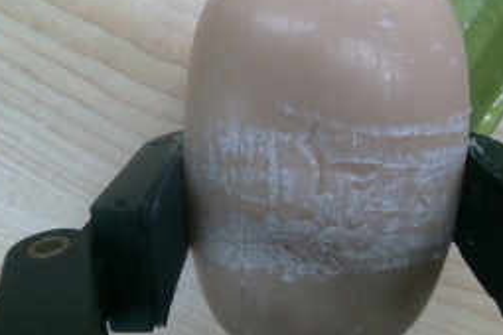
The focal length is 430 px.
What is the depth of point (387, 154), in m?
0.074
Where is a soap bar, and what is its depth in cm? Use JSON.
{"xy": [326, 129], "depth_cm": 7.2}
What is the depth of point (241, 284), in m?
0.083
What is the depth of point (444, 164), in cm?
8.0
